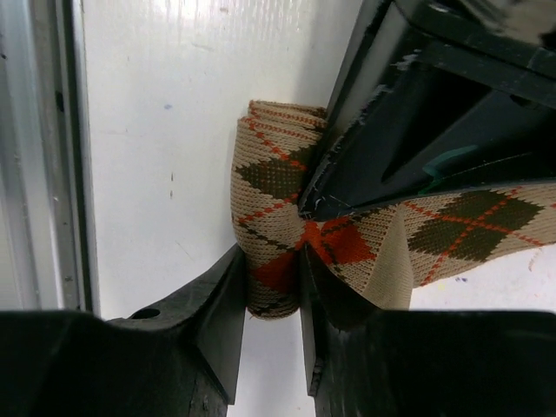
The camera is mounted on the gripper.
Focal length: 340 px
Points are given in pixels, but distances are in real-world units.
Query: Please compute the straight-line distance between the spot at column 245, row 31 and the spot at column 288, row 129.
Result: 42 millimeters.
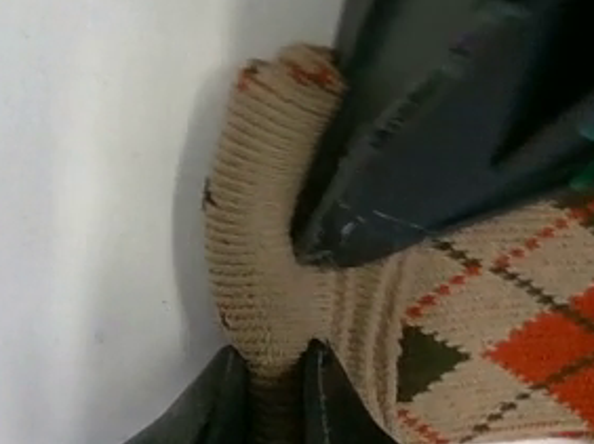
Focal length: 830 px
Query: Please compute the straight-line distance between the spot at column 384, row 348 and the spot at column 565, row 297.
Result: 38 millimeters.
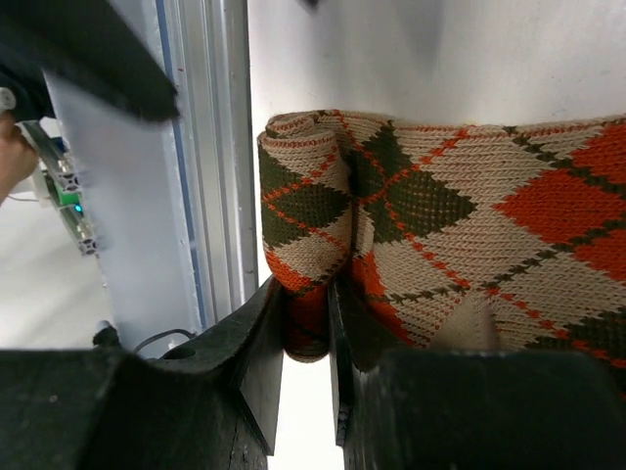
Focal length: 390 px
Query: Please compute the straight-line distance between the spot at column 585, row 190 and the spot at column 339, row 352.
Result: 59 millimeters.
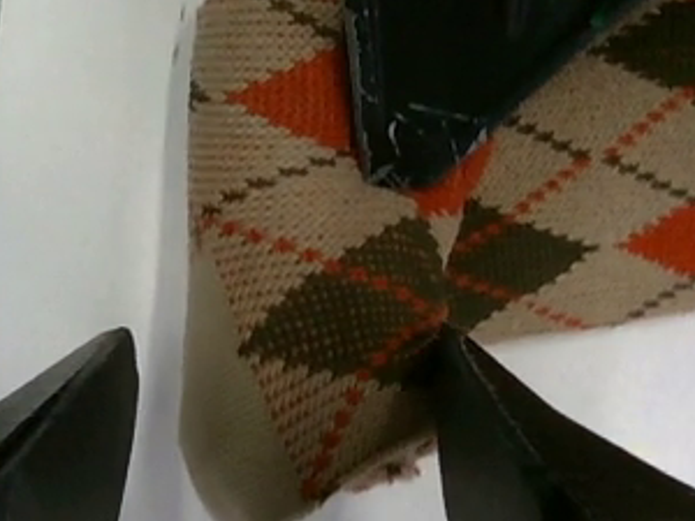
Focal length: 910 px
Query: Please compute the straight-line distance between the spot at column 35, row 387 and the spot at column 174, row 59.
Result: 78 millimeters.
